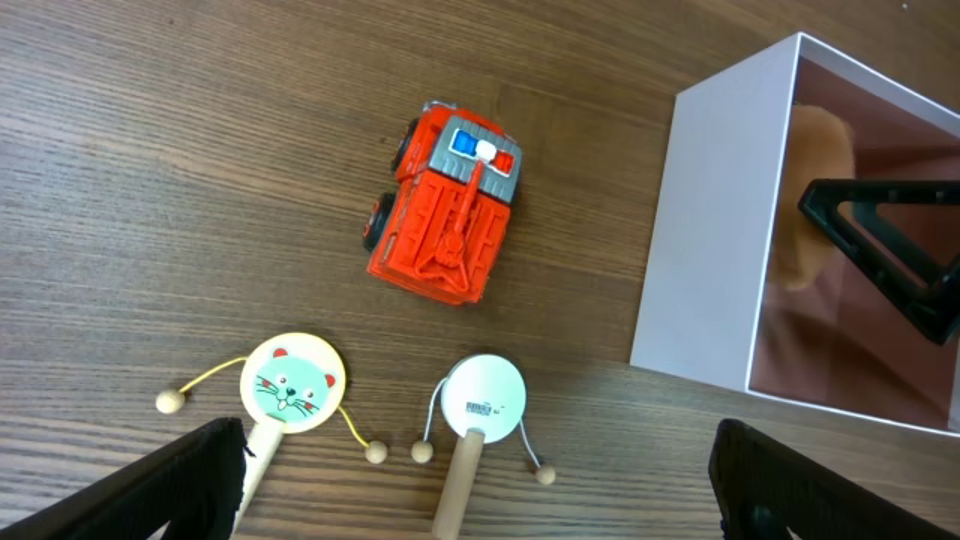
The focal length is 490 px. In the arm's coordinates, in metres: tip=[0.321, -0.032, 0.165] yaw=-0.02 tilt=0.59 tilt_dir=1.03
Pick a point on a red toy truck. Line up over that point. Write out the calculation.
Red toy truck: at (435, 231)
Going straight down, the gripper lands at: (373, 347)
Offset right in the picture ~ 0.018 m
Offset up in the picture ~ 0.056 m
Picture right, in the arm's axes = (cos(yaw), sin(yaw)) = (cos(-0.02), sin(-0.02)) = (1.000, -0.020)
Picture up, in the arm's axes = (-sin(yaw), cos(yaw)) = (0.020, 1.000)
Move = offset right * picture right + offset up * picture up = 0.018 * (1.000, -0.020) + 0.056 * (0.020, 1.000) = (0.019, 0.056) m
New position = tip + move = (0.321, -0.032) + (0.019, 0.056) = (0.340, 0.024) m
Length of the move = sqrt(0.019**2 + 0.056**2) = 0.059 m
Lined up before moving (within 0.02 m)? 0.059 >= 0.02, so no
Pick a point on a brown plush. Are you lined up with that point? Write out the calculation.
Brown plush: at (818, 158)
Going straight down, the gripper lands at: (373, 347)
Offset right in the picture ~ 0.238 m
Offset up in the picture ~ 0.109 m
Picture right, in the arm's axes = (cos(yaw), sin(yaw)) = (cos(-0.02), sin(-0.02)) = (1.000, -0.020)
Picture up, in the arm's axes = (-sin(yaw), cos(yaw)) = (0.020, 1.000)
Move = offset right * picture right + offset up * picture up = 0.238 * (1.000, -0.020) + 0.109 * (0.020, 1.000) = (0.240, 0.104) m
New position = tip + move = (0.321, -0.032) + (0.240, 0.104) = (0.561, 0.072) m
Length of the move = sqrt(0.240**2 + 0.104**2) = 0.262 m
Lined up (within 0.02 m)? 0.262 >= 0.02, so no
